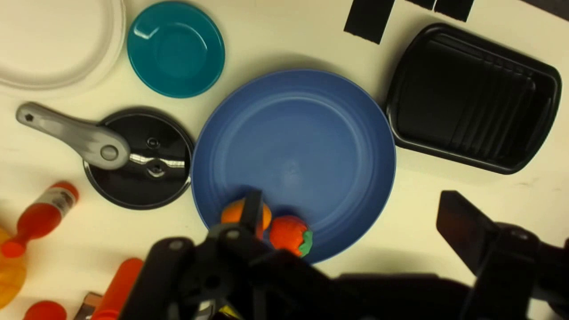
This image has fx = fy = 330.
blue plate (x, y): column 293, row 146
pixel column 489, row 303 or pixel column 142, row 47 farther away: Pixel column 142, row 47.
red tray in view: No.
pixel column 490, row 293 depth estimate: 3 inches.
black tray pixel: column 471, row 98
